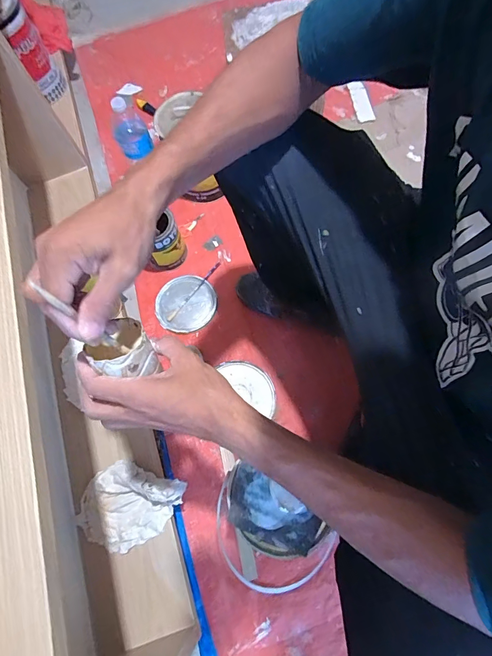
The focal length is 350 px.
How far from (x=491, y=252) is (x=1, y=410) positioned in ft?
1.52

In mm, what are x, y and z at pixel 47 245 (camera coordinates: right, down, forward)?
(-154, -64, 275)

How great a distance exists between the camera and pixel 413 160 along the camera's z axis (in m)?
0.93

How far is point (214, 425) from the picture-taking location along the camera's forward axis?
307 mm

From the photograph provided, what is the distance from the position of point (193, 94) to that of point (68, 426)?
31.17 inches

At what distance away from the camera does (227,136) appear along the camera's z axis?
33.2 cm

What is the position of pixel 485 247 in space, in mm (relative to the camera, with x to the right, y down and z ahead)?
(184, -62, 272)

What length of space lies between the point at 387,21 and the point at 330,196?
17.0cm

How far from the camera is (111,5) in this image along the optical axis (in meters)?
1.50

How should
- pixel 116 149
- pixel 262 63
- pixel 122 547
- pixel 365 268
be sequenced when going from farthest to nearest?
pixel 116 149 → pixel 122 547 → pixel 365 268 → pixel 262 63

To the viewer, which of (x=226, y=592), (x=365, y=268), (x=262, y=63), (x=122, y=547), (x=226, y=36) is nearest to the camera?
(x=262, y=63)

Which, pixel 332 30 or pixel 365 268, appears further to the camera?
pixel 365 268

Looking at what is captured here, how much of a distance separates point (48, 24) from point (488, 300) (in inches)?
58.10

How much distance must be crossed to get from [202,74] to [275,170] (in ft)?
3.59

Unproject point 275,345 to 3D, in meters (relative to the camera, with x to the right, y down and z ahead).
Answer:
(0.067, 0.039, 0.801)

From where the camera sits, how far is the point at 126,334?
35.7cm

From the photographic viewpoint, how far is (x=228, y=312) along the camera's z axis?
852 millimetres

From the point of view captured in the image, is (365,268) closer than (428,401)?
No

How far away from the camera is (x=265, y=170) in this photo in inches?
19.57

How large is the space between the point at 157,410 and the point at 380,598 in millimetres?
301

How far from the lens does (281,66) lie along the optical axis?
342 mm

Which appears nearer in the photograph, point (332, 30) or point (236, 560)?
point (332, 30)

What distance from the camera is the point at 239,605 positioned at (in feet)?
2.16
